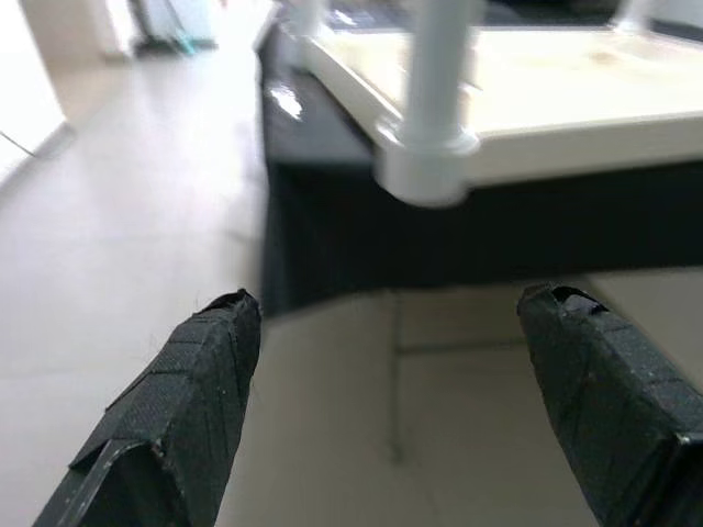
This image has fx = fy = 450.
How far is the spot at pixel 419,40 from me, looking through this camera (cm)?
20.5
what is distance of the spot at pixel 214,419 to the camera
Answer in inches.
2.9
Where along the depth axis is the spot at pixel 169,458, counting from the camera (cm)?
6.0
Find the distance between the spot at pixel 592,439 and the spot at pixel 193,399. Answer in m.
0.064
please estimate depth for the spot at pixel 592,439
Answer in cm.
7.3
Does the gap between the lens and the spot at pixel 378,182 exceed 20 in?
Nope
